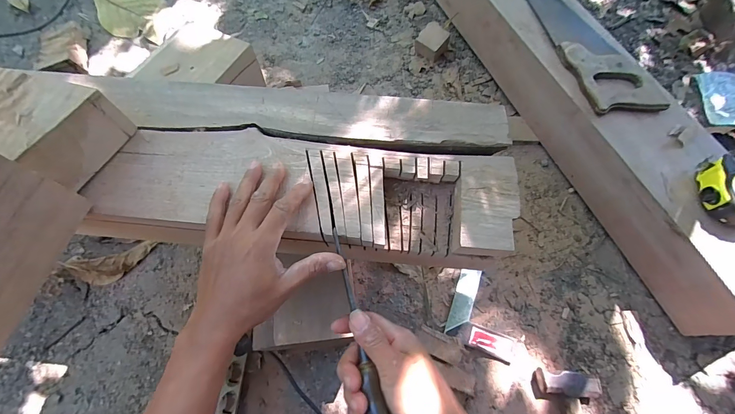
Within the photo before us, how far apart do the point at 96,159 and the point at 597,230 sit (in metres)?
0.818

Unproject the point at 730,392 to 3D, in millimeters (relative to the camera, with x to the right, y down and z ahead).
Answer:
(590, 302, 540)

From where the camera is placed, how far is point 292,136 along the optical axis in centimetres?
38.7

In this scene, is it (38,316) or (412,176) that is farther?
(38,316)

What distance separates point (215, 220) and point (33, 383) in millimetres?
574

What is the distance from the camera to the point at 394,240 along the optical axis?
1.265 ft

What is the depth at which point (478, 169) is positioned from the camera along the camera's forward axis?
363 mm

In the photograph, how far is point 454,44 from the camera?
885 mm

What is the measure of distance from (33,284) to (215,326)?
17.8 cm

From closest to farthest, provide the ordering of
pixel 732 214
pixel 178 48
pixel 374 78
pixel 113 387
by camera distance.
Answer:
pixel 732 214
pixel 113 387
pixel 178 48
pixel 374 78

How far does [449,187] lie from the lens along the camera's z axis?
0.395m

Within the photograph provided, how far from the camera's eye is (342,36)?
900mm

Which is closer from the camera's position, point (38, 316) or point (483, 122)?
point (483, 122)

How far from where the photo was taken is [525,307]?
61.2 centimetres

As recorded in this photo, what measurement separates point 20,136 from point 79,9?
3.159ft

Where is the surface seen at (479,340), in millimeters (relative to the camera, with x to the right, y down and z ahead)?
(198, 237, 589)

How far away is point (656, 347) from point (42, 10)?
1.692 m

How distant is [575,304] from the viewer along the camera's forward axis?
61.0 centimetres

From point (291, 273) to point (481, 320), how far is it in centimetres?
43.1

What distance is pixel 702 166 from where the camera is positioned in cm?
53.4

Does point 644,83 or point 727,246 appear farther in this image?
point 644,83

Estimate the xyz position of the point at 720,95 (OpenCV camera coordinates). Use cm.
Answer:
(84.5, -26.7, 79.5)

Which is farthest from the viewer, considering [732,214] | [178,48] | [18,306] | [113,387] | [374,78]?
[374,78]
